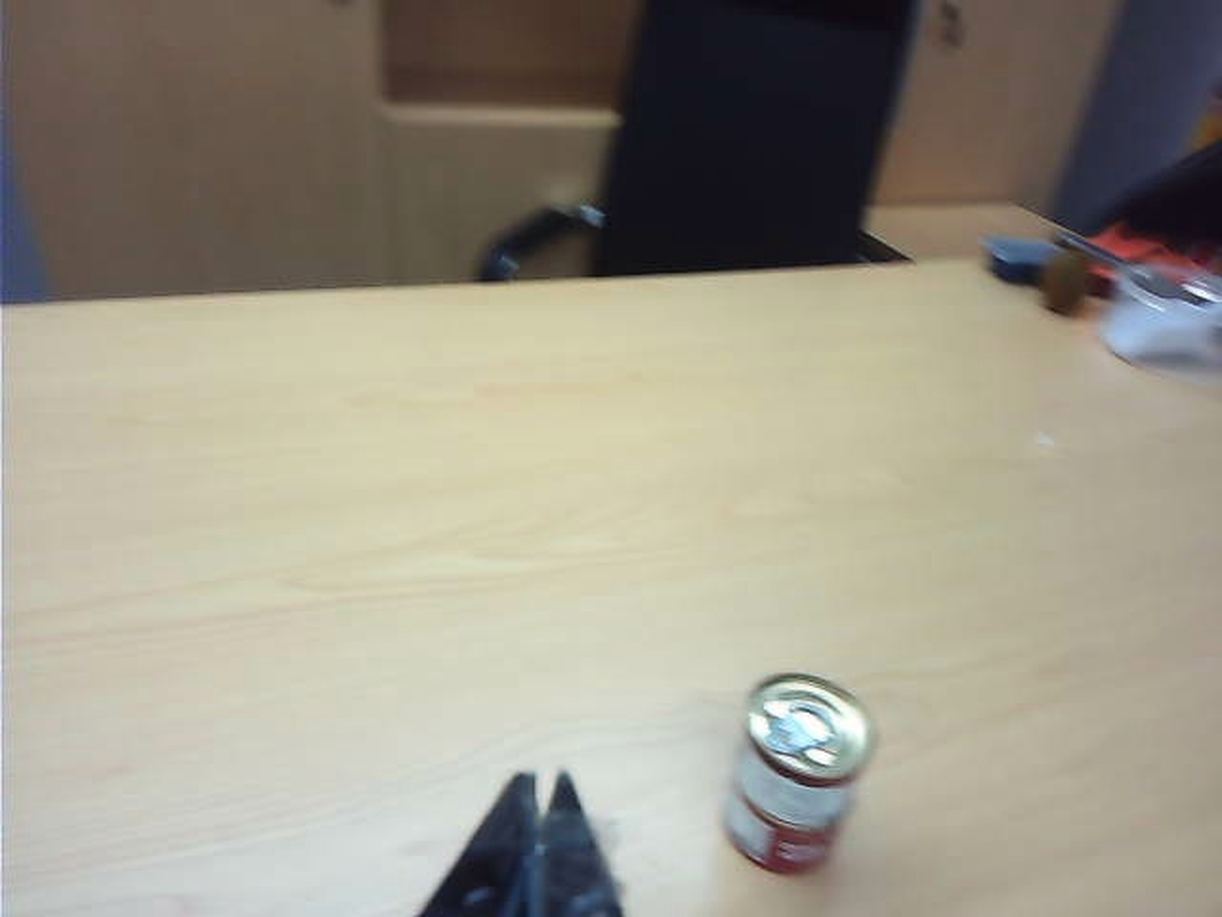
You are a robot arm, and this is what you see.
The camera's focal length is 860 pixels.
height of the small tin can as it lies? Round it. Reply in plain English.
Its top is 7 centimetres up.
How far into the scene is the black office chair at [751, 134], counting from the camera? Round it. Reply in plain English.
Around 143 centimetres.
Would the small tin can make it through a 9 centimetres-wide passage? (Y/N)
Y
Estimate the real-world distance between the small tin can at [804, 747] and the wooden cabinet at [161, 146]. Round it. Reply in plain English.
That's roughly 139 centimetres.
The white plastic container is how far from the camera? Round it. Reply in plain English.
It's roughly 90 centimetres from the lens.
